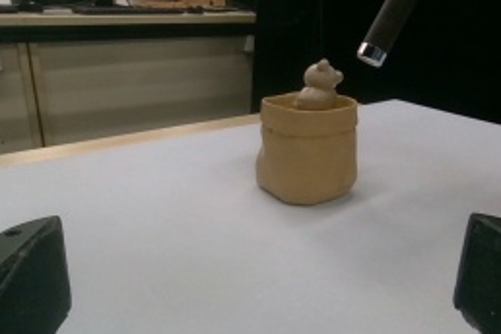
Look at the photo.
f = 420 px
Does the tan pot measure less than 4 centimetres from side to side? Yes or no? No.
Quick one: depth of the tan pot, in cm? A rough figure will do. 32 centimetres.
